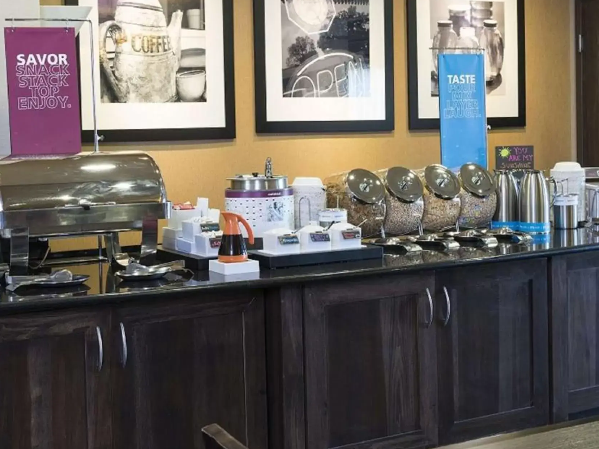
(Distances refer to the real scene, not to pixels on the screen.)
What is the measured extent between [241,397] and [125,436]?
418 mm

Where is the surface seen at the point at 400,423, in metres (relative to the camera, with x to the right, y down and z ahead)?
(0.36, 0.72, 3.39)

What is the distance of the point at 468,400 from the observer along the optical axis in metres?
3.57

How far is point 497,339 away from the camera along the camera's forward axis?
11.9ft

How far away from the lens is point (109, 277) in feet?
10.4

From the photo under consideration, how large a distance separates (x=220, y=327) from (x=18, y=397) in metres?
0.69

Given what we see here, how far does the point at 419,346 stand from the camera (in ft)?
11.2

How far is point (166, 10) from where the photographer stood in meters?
4.93

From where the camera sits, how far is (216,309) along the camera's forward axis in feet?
10.1

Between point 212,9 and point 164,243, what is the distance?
183 centimetres

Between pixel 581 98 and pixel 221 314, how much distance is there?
4228 millimetres

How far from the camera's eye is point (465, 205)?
4.19 meters

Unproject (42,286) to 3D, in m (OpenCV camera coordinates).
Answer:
(-0.84, 0.20, 2.97)

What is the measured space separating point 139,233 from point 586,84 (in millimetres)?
3386

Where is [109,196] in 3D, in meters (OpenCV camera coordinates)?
(-0.66, -0.10, 3.19)

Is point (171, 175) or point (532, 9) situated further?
point (532, 9)

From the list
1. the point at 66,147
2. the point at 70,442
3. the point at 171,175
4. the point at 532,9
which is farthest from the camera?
the point at 532,9

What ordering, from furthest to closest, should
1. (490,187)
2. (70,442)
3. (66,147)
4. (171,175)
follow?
(171,175) > (490,187) > (66,147) > (70,442)

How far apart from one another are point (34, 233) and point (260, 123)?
239 cm

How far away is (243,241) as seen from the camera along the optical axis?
3.24 metres

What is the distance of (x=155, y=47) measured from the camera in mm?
4914

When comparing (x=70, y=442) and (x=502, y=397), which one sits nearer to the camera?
(x=70, y=442)

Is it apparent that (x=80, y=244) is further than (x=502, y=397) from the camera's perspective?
Yes
